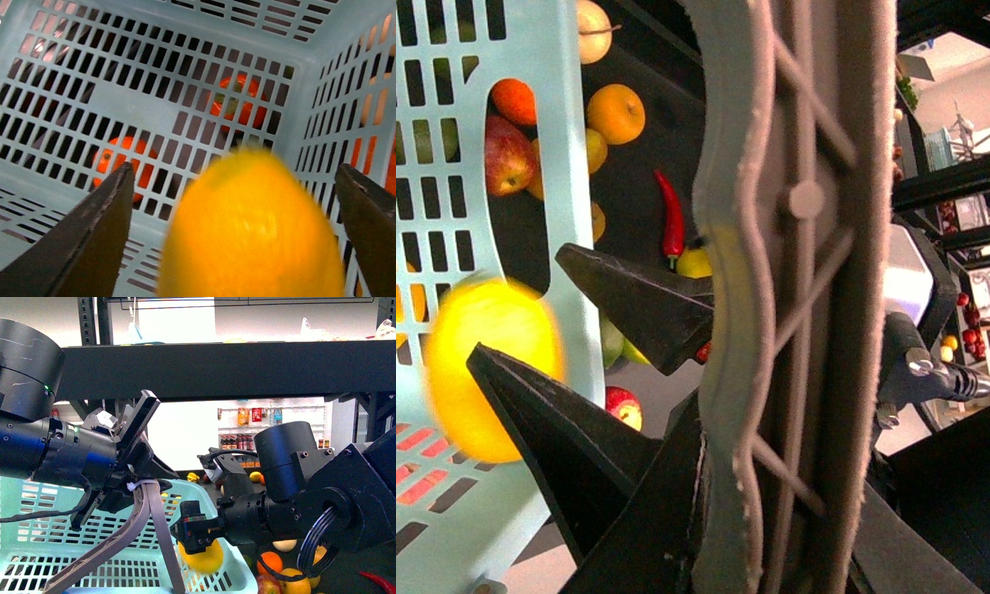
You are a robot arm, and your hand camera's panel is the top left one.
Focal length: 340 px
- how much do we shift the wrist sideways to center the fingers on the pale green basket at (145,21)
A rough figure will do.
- 7 centimeters left.
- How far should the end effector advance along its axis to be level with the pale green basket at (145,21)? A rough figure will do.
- 28 centimeters.
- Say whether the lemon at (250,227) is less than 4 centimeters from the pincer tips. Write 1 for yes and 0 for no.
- 1
